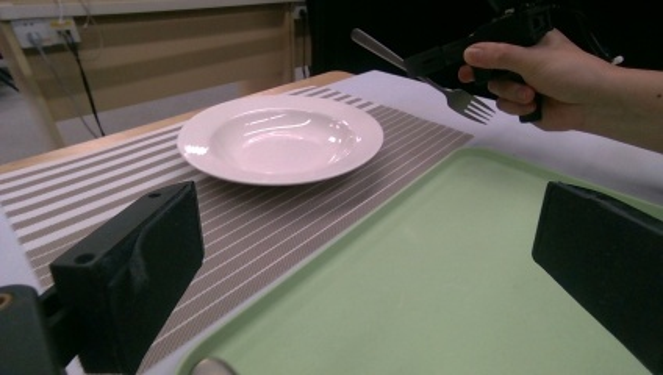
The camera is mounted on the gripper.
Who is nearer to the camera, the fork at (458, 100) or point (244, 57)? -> the fork at (458, 100)
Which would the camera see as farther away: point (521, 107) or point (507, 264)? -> point (521, 107)
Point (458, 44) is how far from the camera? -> 34.7cm
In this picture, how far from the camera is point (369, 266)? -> 24.9cm
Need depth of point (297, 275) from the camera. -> 23.0cm
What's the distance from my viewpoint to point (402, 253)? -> 26.1cm
